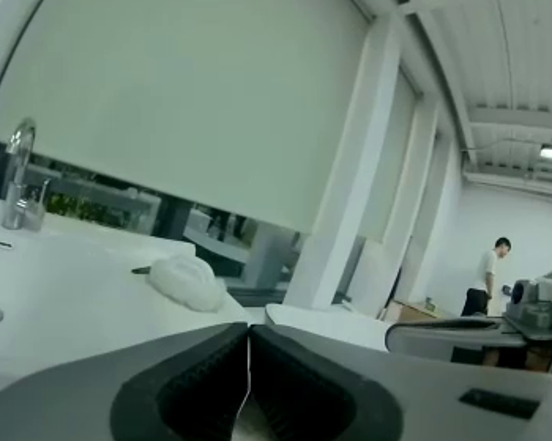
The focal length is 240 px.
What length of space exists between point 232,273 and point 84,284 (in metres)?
1.430

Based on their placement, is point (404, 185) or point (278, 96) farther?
point (404, 185)

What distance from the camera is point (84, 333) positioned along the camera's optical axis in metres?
0.247

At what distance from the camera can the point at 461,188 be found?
3.551 meters

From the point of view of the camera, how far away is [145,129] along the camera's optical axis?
0.715m

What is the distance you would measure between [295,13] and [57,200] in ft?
5.378

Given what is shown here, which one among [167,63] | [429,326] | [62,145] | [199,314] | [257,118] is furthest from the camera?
[257,118]

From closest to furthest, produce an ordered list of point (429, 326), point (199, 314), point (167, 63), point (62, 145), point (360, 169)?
1. point (429, 326)
2. point (199, 314)
3. point (62, 145)
4. point (167, 63)
5. point (360, 169)

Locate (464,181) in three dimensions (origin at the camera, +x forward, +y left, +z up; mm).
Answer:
(3518, -3197, 607)

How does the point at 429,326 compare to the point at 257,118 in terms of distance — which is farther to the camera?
the point at 257,118

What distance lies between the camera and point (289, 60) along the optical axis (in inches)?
40.28

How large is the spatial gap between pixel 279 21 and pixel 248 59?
0.299 meters

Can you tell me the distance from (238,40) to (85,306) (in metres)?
1.060

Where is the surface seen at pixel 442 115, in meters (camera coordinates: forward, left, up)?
(2.309, -1.907, 1.146)

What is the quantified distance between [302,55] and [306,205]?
0.803 meters

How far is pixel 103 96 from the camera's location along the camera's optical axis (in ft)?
1.944

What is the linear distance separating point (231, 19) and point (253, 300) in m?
1.529

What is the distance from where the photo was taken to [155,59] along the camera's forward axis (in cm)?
66.1

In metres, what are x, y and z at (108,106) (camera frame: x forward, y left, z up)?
(0.612, 0.543, 0.375)

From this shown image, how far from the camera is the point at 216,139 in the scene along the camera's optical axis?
90.0 cm

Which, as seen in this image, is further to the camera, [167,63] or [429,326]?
[167,63]

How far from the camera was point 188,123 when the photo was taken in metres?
0.808

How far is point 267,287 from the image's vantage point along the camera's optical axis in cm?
173.4
